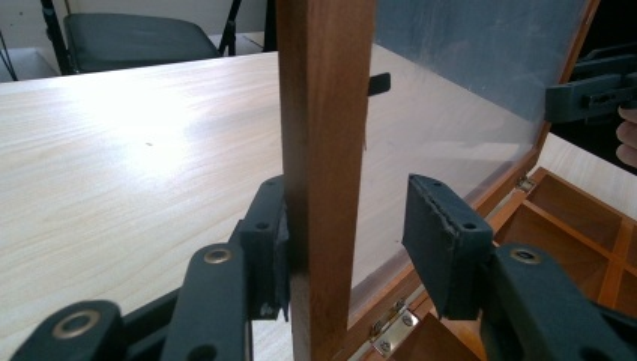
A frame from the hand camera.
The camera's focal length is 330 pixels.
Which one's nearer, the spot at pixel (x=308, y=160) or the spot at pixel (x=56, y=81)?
spot at pixel (x=308, y=160)
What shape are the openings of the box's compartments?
Rectangular
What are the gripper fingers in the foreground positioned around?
The fingers are on either side of the wooden edge of the box's lid, with the left one up against it or very close to it.
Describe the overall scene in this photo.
A wooden box with a clear-paneled lid stands open on a pale wood-grain table, with dark gripper fingers in the foreground. The box is divided into compartments, and a dark chair is visible behind the table. Another dark gripper and part of a hand appear at the right edge.
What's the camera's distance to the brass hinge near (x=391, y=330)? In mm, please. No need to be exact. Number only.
127
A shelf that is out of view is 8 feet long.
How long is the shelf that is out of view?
8 feet
